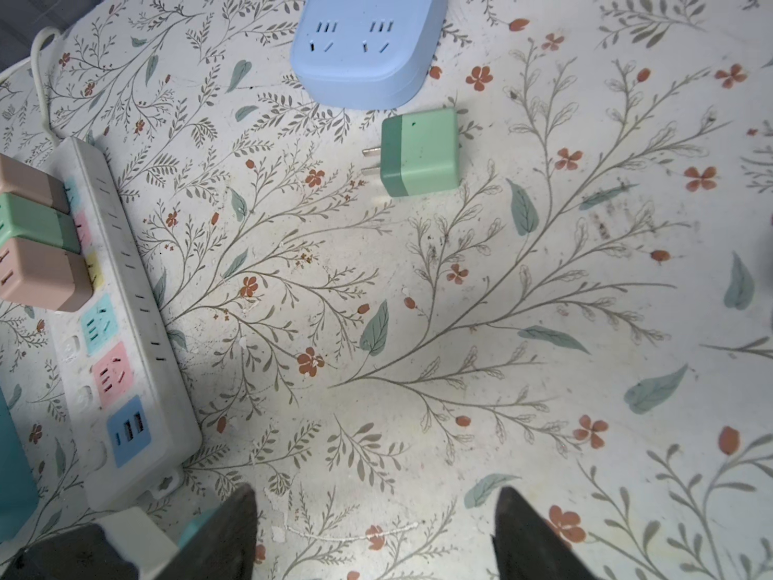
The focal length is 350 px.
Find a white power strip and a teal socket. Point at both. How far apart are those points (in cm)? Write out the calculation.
White power strip: at (134, 427), depth ~ 23.6 cm
Teal socket: at (23, 218), depth ~ 25.9 cm
Offset in the image plane ~ 16.8 cm
Depth offset = 25.9 - 23.6 = 2.3 cm
Straight-line distance = sqrt(offset in the image plane**2 + depth offset**2) = sqrt(16.8**2 + 2.3**2) = 17.0 cm
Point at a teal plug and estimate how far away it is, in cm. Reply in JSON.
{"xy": [419, 168], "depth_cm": 20.5}
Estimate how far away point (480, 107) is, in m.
0.227
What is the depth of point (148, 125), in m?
0.337
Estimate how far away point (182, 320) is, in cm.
27.9
